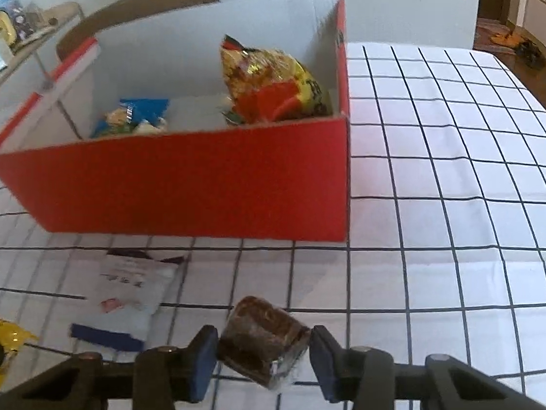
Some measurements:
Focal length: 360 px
Tell me the width of the brown snack located at column 262, row 342 in the real world. 3.1 centimeters
nearer the camera? the brown snack located at column 262, row 342 or the box located at column 211, row 177 the brown snack
The brown snack located at column 262, row 342 from the box located at column 211, row 177, distance? 10.9 centimeters
